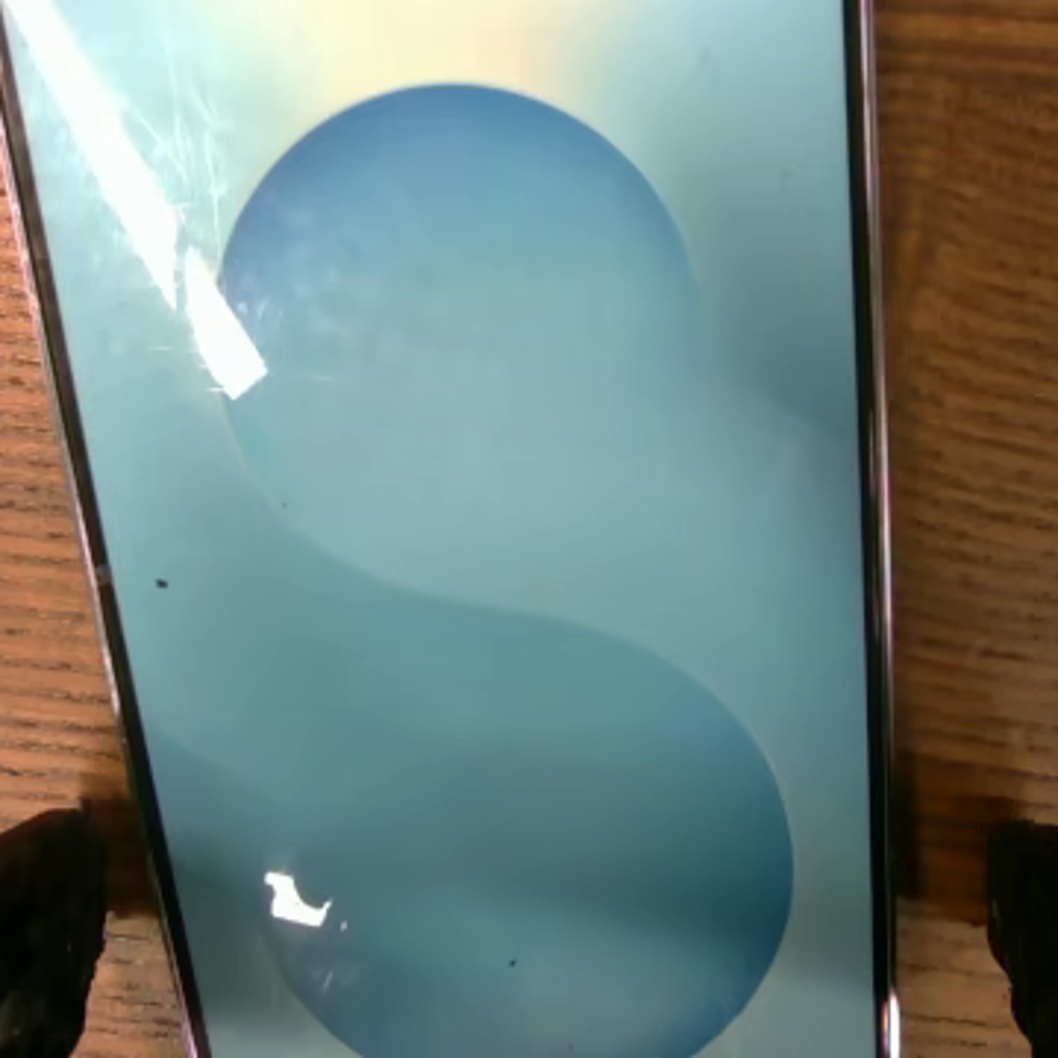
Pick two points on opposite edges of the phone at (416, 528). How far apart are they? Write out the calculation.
True span ≈ 7.6 cm
Edges: (82, 535), (881, 519)
Apparent span = √((881 − 82)² + (535 − 519)²) = 799 px
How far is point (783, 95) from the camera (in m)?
0.081
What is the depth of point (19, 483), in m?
0.090
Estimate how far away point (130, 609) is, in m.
0.091
